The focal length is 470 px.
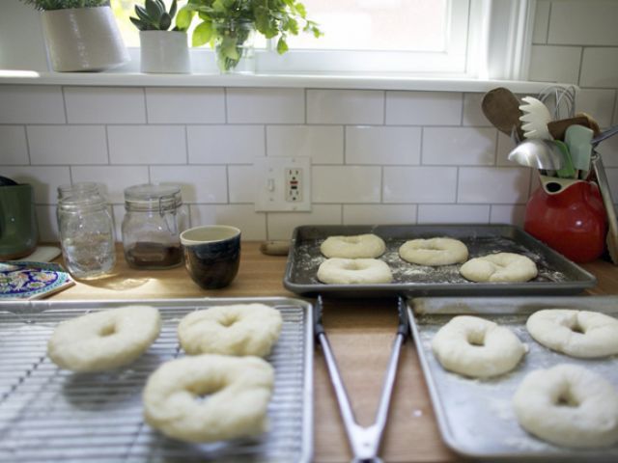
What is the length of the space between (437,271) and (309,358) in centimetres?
40

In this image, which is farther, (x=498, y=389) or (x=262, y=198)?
(x=262, y=198)

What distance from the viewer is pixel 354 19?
1.15 metres

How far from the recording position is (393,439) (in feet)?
1.66

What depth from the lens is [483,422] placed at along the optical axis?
0.52 meters

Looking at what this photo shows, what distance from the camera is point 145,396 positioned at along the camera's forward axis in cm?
51

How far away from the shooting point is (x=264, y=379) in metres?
0.54

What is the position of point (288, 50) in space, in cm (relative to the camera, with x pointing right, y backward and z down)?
(-5, -114, -44)

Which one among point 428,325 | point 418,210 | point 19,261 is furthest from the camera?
point 418,210

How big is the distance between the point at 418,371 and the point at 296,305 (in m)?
0.22

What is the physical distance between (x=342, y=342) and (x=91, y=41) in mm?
808

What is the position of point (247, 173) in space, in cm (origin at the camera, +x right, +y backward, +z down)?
(-14, -109, -14)

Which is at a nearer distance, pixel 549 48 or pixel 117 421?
pixel 117 421

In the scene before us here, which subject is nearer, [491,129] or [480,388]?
[480,388]

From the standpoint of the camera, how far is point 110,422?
518 millimetres

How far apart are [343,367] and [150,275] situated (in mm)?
485

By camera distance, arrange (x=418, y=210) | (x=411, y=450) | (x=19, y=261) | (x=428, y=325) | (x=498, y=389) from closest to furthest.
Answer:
(x=411, y=450), (x=498, y=389), (x=428, y=325), (x=19, y=261), (x=418, y=210)

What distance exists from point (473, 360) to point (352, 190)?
586 millimetres

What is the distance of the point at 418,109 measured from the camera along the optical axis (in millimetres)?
1064

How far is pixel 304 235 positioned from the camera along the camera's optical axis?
43.3 inches

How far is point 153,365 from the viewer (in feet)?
2.05

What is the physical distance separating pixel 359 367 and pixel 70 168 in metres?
0.82

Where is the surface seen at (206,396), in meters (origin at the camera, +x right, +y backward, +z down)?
(-0.12, -0.57, 0.20)
